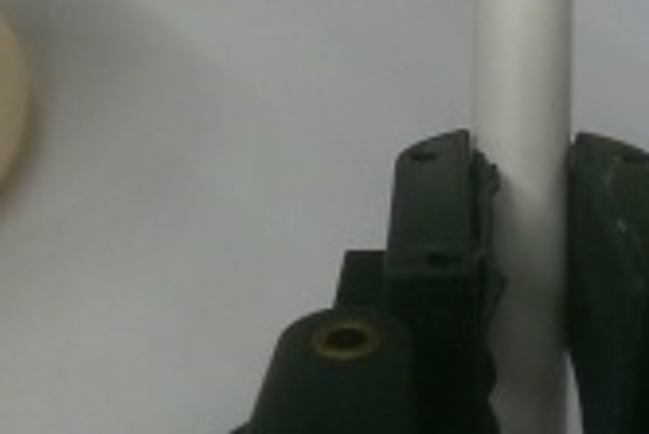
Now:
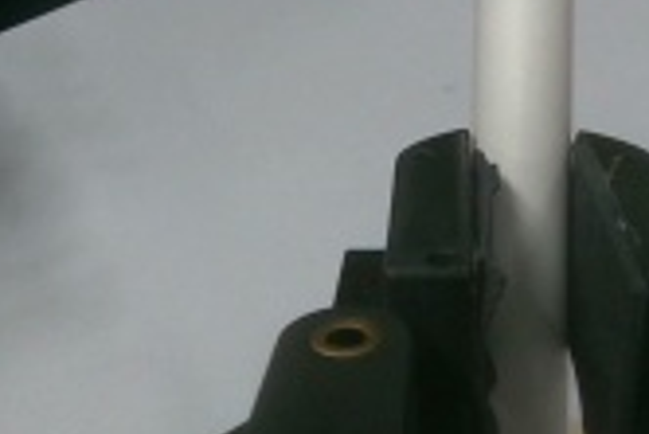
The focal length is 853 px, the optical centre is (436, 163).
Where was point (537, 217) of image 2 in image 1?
moved
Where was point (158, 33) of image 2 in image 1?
out of view
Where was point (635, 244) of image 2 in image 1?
on the gripper
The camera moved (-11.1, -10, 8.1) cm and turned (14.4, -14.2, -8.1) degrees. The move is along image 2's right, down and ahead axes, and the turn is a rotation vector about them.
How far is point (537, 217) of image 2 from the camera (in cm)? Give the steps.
Same point in image 1: it moved, so can't triangulate
Estimated depth ≈ 9.6 cm
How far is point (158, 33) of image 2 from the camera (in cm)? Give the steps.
Same point in image 1: out of view, so can't triangulate
Estimated depth ≈ 42.9 cm
